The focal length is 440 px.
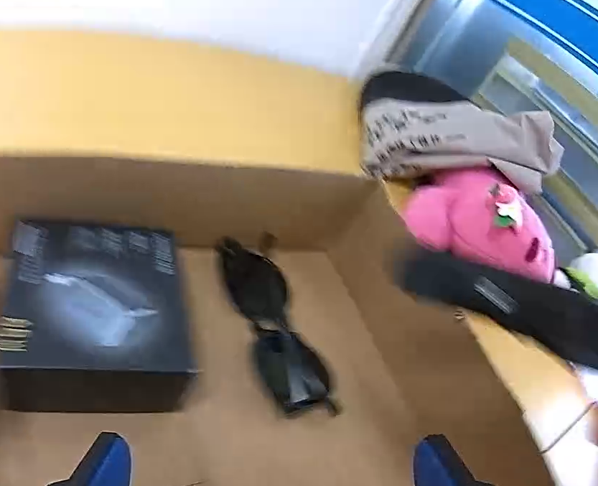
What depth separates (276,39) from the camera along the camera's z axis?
0.813 meters

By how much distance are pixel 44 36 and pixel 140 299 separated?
56.7 cm

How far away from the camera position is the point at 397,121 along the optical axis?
617mm

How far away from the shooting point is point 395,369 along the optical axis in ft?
1.067

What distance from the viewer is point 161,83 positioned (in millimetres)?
539

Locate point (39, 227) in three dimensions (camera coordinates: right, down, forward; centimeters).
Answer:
(-14.8, -1.4, 22.2)

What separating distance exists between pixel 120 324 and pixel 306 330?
0.497 ft

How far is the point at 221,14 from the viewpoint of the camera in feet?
2.349

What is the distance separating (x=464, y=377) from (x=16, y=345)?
0.271 m

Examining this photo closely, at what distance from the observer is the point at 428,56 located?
957 millimetres

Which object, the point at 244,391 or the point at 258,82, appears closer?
the point at 244,391

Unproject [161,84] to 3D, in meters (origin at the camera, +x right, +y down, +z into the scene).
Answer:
(-0.175, -0.215, 0.536)

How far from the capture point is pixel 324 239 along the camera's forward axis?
1.236 ft

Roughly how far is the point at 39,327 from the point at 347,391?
20.6cm

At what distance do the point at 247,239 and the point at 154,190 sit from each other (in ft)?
0.306

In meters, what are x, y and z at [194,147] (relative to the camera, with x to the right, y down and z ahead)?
(-0.107, -0.102, 0.447)

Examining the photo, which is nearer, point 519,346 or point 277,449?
point 277,449

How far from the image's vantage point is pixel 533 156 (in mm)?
537

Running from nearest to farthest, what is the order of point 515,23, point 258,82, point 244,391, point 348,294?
point 244,391 < point 348,294 < point 258,82 < point 515,23

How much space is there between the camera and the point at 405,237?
0.325 m

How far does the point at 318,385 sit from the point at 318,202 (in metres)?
0.141

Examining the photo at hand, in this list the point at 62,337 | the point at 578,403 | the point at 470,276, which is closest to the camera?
the point at 470,276
